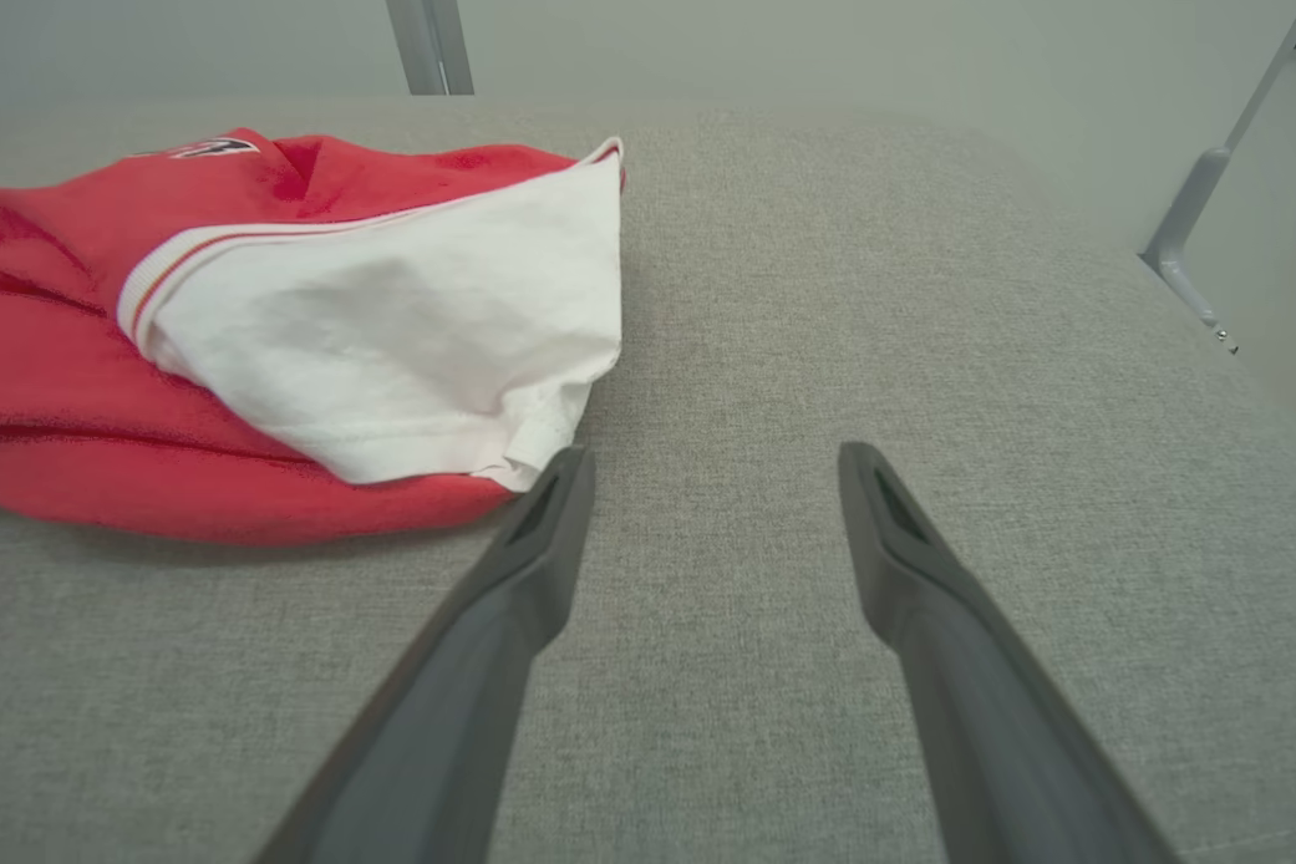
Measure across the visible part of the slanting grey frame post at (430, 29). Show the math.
Actual size ~ 7.3 cm
Endpoints: (394, 36), (459, 24)
Apparent size = sqrt((459 - 394)**2 + (36 - 24)**2) = 66 px
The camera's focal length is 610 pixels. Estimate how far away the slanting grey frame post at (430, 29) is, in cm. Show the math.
Depth = focal length * actual size / apparent size = 610 * 7.3 / 66 = 67.5 cm
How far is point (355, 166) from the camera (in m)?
0.21
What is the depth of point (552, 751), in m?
0.15
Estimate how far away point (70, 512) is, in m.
0.14
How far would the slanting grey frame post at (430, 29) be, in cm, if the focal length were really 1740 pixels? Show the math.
Depth = focal length * actual size / apparent size = 1740 * 7.3 / 66 = 192.5 cm
